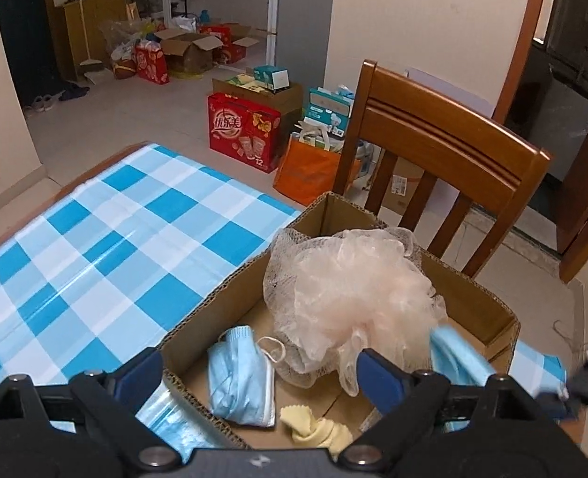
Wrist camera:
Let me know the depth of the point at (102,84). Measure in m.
2.71 m.

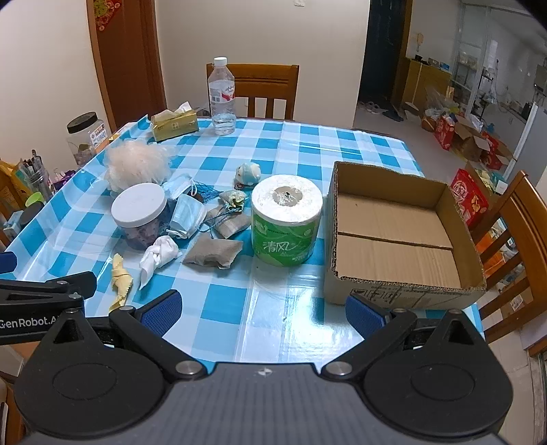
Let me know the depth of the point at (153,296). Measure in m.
0.34 m.

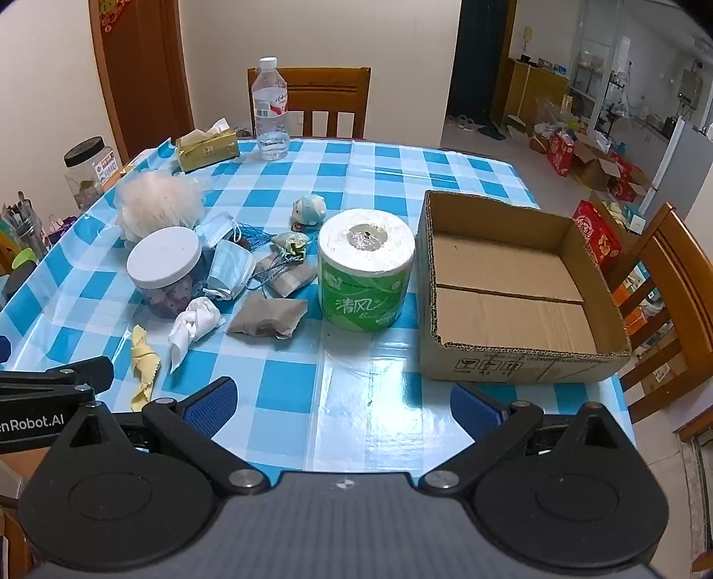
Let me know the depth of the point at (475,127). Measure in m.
2.97 m.

